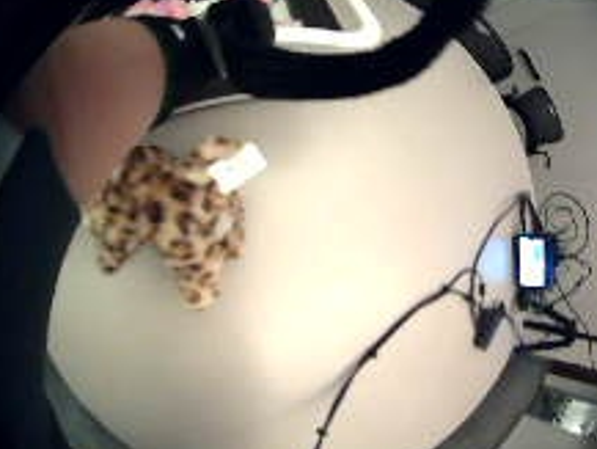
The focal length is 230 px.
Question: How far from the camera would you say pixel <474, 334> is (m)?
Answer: 0.303 m from the camera.

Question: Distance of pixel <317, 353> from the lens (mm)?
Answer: Approximately 227 mm.

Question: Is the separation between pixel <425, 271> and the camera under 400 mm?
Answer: yes

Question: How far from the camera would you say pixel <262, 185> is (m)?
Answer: Maybe 0.239 m.

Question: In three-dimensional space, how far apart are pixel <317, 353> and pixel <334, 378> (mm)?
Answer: Somewhere around 44 mm.

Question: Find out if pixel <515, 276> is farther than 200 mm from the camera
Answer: yes

